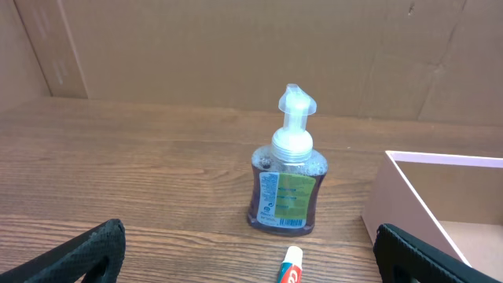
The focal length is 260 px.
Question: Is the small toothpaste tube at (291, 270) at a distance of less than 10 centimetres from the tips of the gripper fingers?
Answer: No

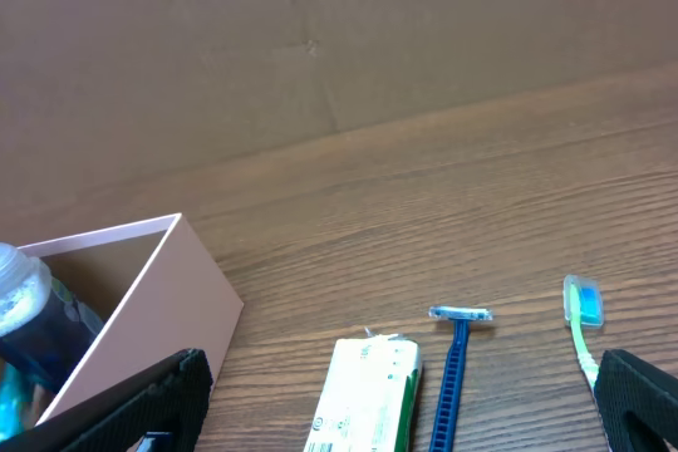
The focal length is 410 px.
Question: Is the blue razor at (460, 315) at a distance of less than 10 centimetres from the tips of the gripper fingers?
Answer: No

